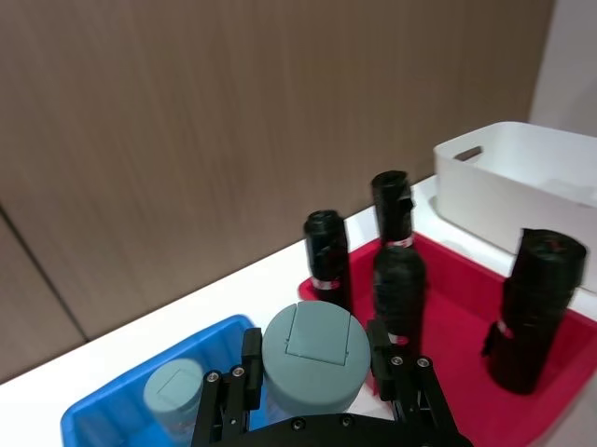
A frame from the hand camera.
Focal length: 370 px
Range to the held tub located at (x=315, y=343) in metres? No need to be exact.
0.17
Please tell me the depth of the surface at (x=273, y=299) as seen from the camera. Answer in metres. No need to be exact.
0.49
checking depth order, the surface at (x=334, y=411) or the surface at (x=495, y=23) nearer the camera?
surface at (x=334, y=411)
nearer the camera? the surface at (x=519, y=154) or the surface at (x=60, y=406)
surface at (x=60, y=406)
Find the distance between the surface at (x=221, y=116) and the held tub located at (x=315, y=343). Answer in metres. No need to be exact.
0.35
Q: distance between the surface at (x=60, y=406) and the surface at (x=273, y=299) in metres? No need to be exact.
0.26
